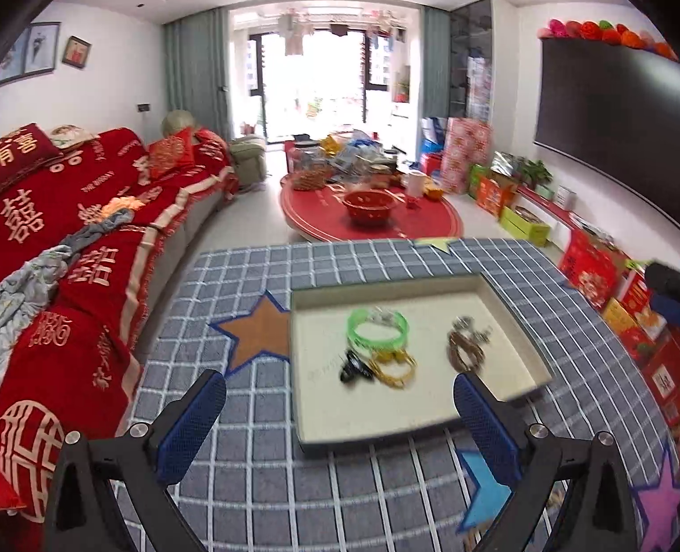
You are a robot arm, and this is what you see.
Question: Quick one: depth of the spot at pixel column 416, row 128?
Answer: That's 300.0 centimetres.

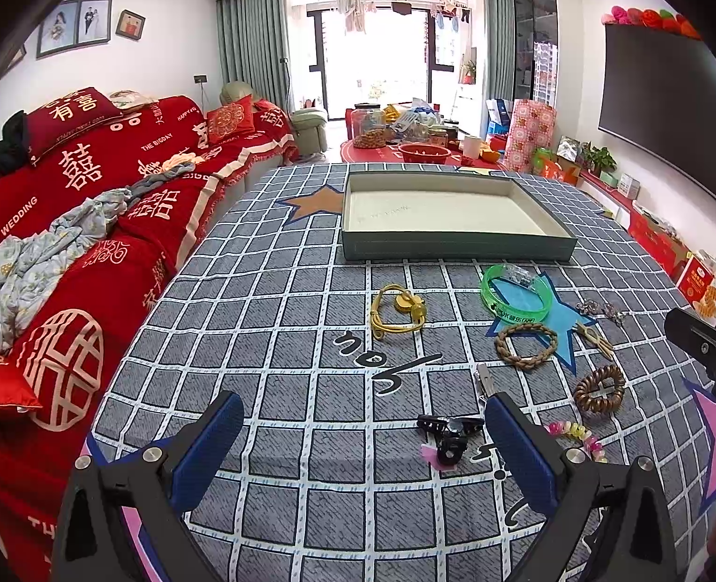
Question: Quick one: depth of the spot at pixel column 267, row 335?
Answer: That's 23.6 centimetres.

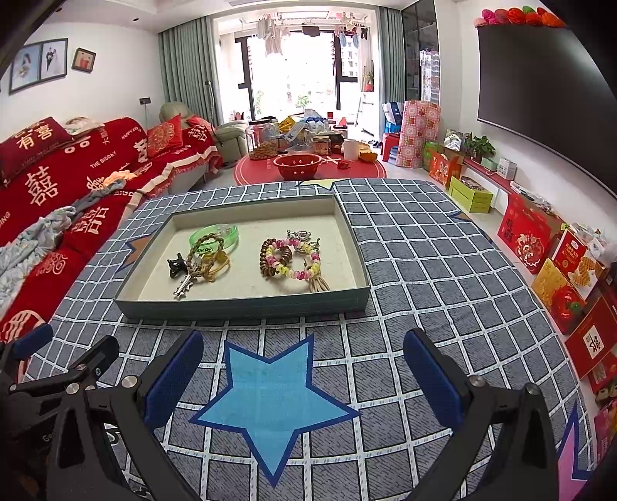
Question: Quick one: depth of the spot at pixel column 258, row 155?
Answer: That's 112.7 centimetres.

